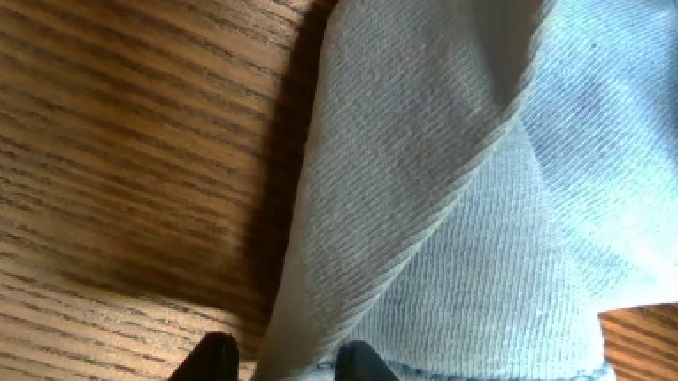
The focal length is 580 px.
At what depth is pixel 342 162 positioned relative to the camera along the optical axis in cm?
7.7

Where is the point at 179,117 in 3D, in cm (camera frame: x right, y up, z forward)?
(-2.6, 1.2, 9.3)

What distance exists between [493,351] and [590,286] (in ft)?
0.08

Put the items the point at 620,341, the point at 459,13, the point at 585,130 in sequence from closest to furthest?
the point at 459,13 < the point at 585,130 < the point at 620,341

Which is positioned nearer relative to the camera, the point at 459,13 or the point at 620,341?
the point at 459,13

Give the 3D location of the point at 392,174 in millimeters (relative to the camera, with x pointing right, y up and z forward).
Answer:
(6, 2, 73)

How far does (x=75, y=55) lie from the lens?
85 millimetres

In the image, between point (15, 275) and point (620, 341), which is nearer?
point (15, 275)

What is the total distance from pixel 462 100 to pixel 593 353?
0.04 metres

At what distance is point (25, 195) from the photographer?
9.1 centimetres

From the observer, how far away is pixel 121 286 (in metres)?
0.10

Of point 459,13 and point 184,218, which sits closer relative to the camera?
point 459,13

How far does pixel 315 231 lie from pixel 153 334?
4.7 centimetres

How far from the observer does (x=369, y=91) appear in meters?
0.08

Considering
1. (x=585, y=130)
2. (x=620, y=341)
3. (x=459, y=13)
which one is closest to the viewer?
(x=459, y=13)

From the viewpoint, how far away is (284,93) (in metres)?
0.10

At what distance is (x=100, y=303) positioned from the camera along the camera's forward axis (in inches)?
3.97

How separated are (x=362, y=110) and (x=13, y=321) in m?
0.07

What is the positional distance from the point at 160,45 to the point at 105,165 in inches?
0.87

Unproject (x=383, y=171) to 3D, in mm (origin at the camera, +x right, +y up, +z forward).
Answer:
(5, 3, 74)

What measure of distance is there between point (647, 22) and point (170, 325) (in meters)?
0.09

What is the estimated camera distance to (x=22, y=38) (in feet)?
0.27

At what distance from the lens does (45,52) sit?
0.276ft
